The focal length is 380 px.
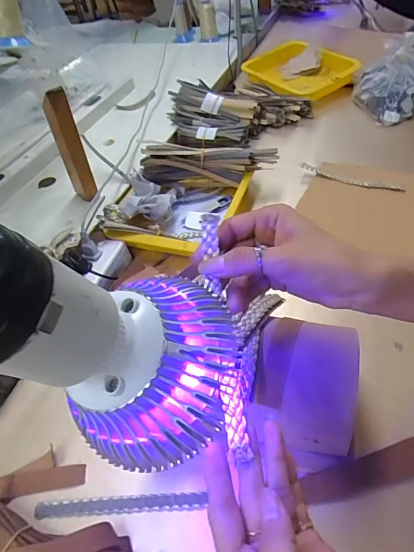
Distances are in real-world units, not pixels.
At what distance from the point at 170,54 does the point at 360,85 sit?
70.0 centimetres

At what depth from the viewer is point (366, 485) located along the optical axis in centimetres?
35.8

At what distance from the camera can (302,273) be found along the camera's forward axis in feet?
0.841

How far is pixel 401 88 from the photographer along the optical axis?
75.4 centimetres

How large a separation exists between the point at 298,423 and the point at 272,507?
0.449 feet

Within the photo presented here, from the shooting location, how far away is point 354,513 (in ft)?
1.141

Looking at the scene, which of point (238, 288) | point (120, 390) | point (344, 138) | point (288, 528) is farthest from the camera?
point (344, 138)

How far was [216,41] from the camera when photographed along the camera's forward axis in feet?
3.918

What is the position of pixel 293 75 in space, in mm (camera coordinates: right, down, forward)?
(226, -529, 970)

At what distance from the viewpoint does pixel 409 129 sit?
75.8 cm

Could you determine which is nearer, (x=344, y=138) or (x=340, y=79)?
(x=344, y=138)

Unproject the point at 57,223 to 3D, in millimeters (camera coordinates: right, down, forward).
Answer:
(-250, -88, 631)

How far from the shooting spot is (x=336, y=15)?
1.285m

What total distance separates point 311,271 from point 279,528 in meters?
0.149

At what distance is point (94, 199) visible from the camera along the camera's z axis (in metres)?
0.657

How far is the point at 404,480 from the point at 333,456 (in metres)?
0.066

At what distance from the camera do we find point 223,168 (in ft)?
2.093

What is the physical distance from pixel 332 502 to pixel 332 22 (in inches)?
57.50

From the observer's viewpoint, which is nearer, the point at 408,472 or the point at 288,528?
the point at 288,528

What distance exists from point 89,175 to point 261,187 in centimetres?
29.2

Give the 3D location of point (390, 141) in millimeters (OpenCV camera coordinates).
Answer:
(376, -277, 760)

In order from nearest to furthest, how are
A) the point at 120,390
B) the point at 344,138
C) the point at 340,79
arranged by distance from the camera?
the point at 120,390 → the point at 344,138 → the point at 340,79

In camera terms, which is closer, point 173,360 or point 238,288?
point 173,360
